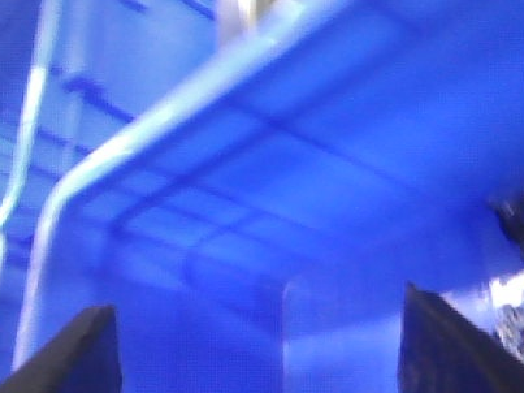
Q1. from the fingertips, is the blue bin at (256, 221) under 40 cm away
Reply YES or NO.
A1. YES

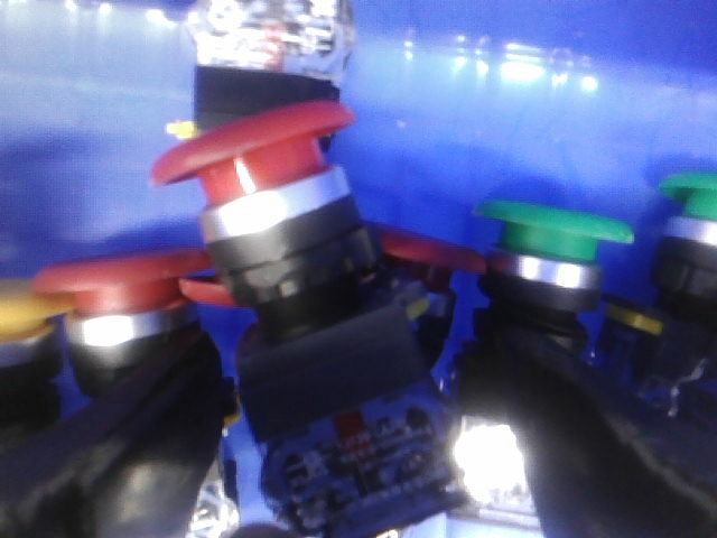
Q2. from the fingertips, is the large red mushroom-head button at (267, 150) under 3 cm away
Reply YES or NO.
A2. NO

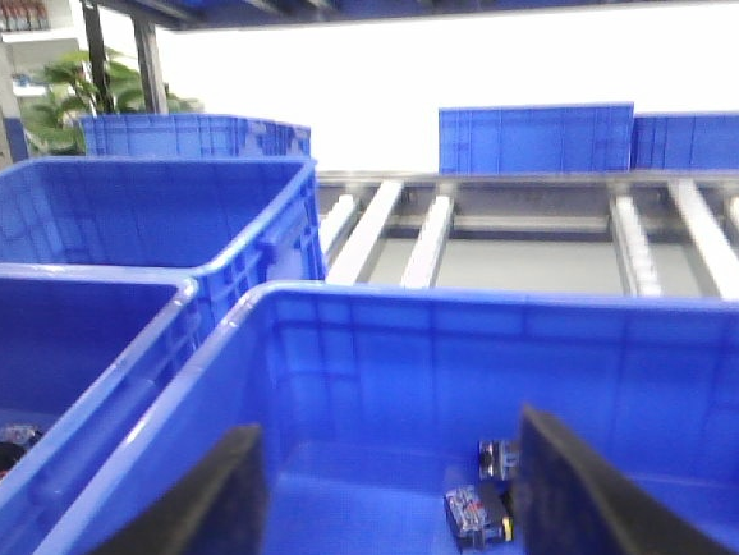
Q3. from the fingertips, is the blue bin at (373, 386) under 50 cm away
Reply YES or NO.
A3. YES

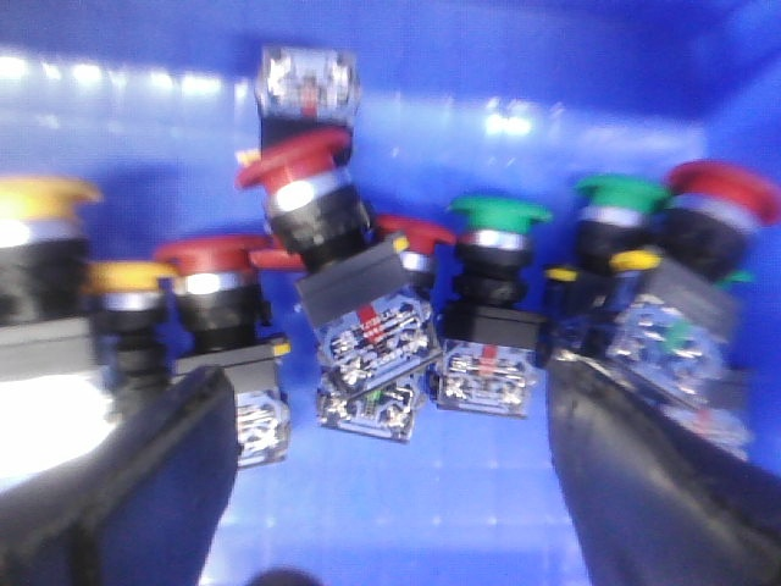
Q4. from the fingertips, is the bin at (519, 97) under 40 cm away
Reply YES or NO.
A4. YES

